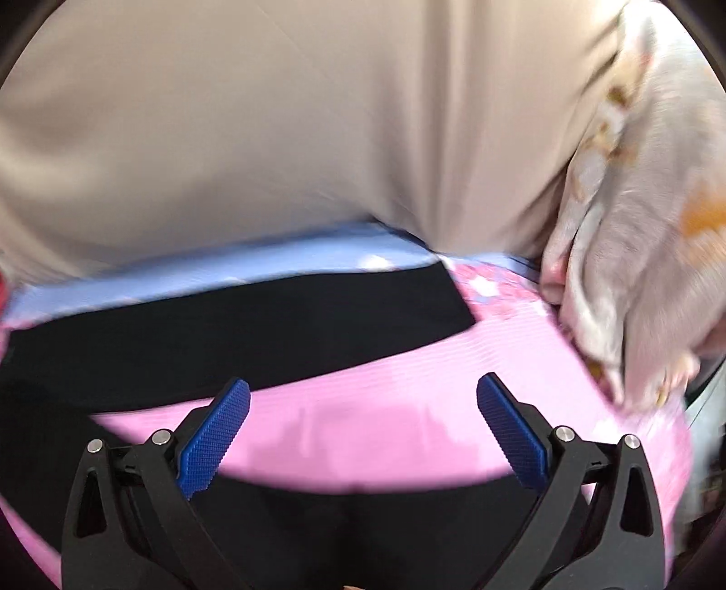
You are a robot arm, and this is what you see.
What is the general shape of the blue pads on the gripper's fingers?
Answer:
The blue pads are elongated with rounded ends.
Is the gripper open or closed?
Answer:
The gripper is open.
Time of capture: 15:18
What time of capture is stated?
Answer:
The stated time of capture is 15:18.
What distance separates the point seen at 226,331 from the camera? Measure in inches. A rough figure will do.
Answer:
approximately 10 inches
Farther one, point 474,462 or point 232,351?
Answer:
point 232,351
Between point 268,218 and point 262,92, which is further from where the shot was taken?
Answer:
point 268,218
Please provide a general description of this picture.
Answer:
A gripper with two blue-padded fingers is positioned above dark fabric lying on a pink covering, with beige fabric behind and a pale patterned cloth hanging to the right.
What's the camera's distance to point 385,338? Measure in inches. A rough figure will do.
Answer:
approximately 11 inches
